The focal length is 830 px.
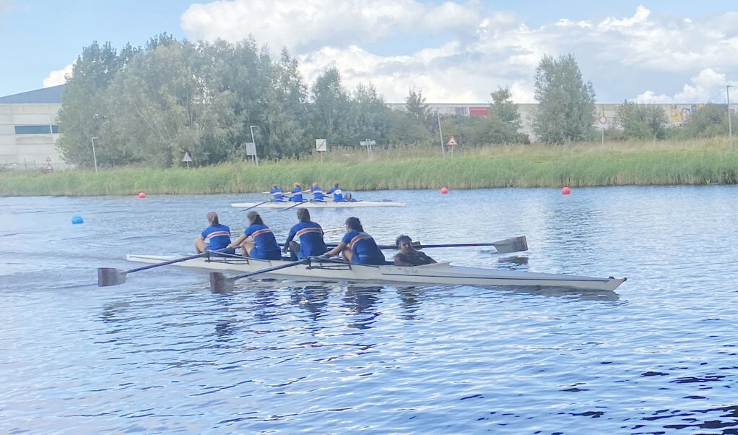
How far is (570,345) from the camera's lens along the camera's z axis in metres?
10.2

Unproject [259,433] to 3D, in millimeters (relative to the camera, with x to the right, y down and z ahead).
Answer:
(-1025, 2026, 7758)

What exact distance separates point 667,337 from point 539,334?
159 cm

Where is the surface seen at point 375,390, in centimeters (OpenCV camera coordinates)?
(7, 186, 890)

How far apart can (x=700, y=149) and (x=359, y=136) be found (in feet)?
123

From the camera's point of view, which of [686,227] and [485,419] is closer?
[485,419]

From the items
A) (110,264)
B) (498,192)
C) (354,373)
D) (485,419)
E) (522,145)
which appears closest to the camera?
(485,419)

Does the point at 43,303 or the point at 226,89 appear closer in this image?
the point at 43,303

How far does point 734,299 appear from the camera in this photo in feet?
40.3

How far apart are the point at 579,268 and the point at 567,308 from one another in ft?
12.6

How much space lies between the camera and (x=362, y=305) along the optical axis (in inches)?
541

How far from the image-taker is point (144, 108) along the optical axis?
63.9 meters

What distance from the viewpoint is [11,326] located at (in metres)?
13.4

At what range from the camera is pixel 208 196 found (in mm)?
47719

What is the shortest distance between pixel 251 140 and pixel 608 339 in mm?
57353

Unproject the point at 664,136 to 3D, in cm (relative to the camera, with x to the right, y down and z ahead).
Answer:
(2288, -629, 6406)

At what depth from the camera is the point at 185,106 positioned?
2501 inches

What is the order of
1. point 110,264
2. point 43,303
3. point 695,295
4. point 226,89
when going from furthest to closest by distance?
point 226,89, point 110,264, point 43,303, point 695,295

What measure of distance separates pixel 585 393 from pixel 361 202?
2528 centimetres

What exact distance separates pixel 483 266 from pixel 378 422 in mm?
9830

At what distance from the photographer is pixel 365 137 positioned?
242 ft

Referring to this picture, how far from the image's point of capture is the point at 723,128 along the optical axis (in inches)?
2303

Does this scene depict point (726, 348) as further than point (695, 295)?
No
